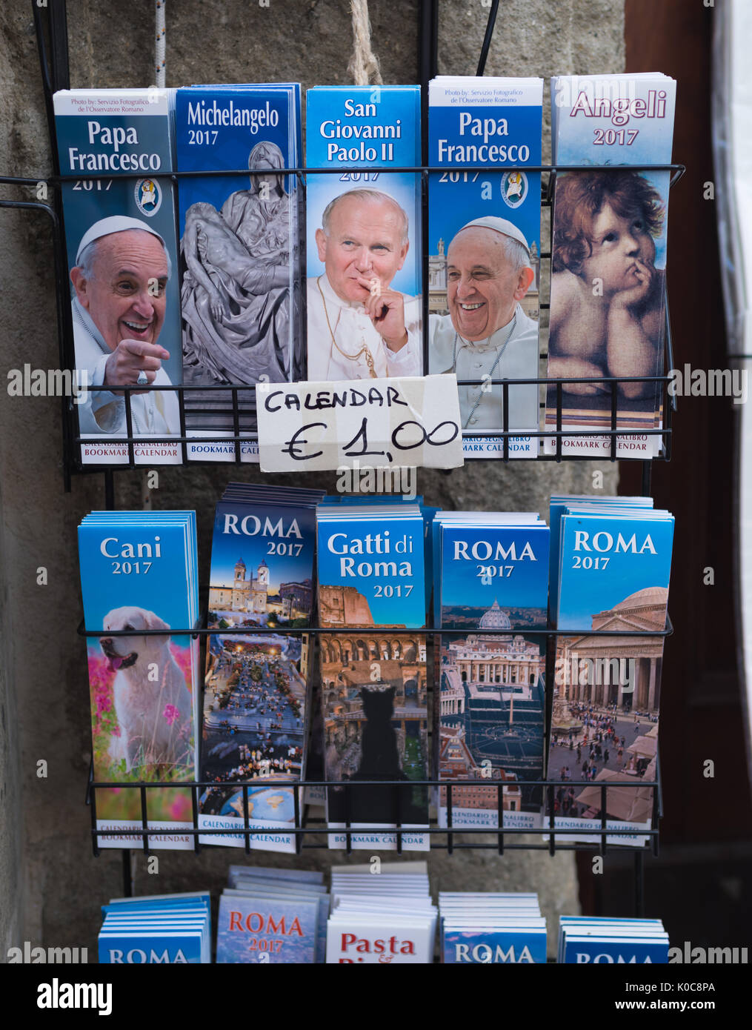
The distance between the lens and the blue calendar cover at (610, 258) is 512 millimeters.
Width-wise, the blue calendar cover at (610, 258) comes in at 54 millimeters.
At full length, the handwritten price sign at (361, 424) measures close to 93 millimeters.
From one end to the other, the blue calendar cover at (610, 258) is roughly 179 millimeters.
